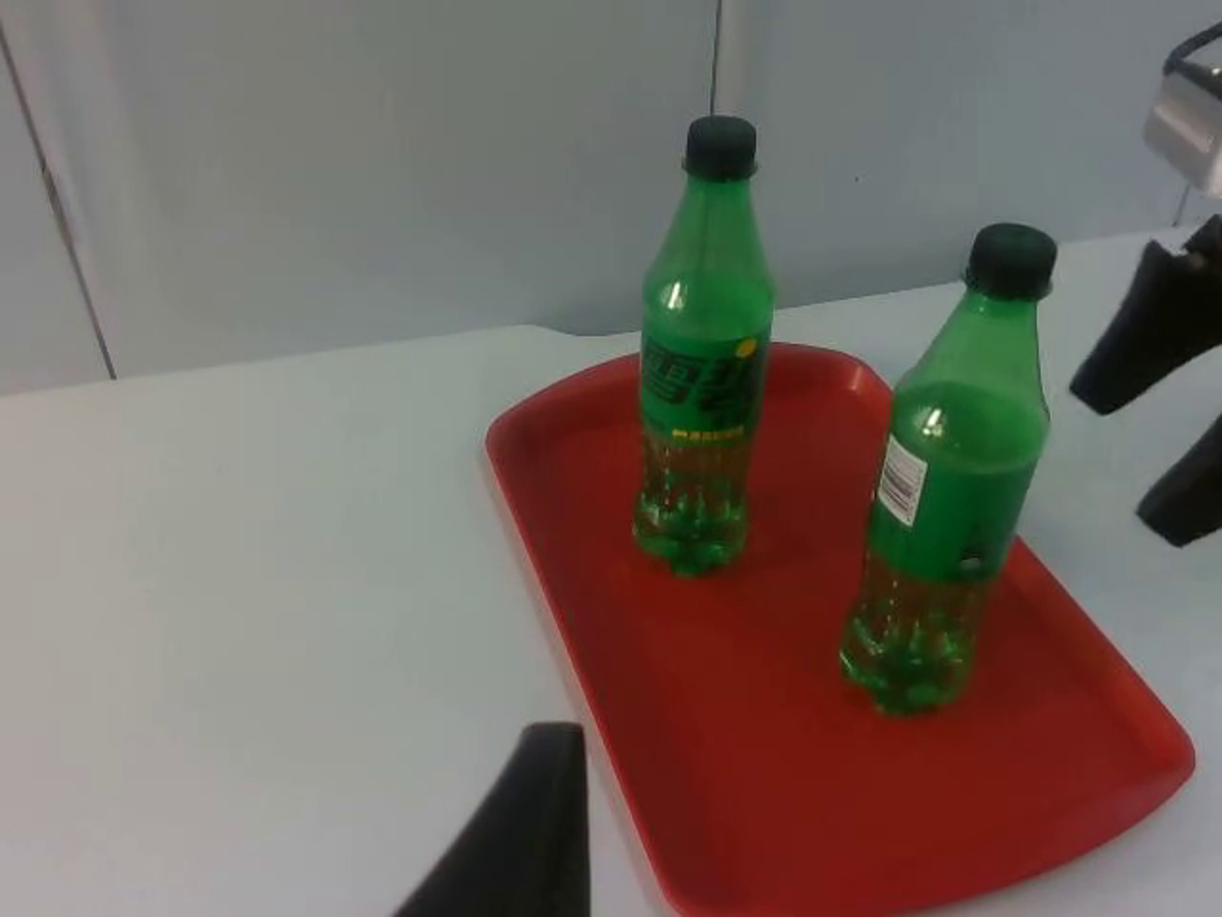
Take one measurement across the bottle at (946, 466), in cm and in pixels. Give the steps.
Actual span ≈ 5.6 cm
Endpoints: (884, 453), (1028, 484)
Span in the image = sqrt((1028 - 884)^2 + (484 - 453)^2) = 147 px
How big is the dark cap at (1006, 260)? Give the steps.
Actual span ≈ 2.9 cm
Endpoints: (972, 253), (1052, 271)
Span in the image = sqrt((1052 - 972)^2 + (271 - 253)^2) = 82 px
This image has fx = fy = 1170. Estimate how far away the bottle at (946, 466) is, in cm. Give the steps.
Depth = focal length * actual span / span in the image = 1170 * 5.6 / 147 = 44.6 cm
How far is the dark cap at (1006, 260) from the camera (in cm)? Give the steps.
Depth = focal length * actual span / span in the image = 1170 * 2.9 / 82 = 41.4 cm
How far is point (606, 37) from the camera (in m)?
0.69
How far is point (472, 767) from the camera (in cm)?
53.0
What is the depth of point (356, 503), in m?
0.66
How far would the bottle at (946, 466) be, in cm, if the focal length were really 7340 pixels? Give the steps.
Depth = focal length * actual span / span in the image = 7340 * 5.6 / 147 = 279.6 cm
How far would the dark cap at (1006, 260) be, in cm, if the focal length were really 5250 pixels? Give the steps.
Depth = focal length * actual span / span in the image = 5250 * 2.9 / 82 = 185.7 cm
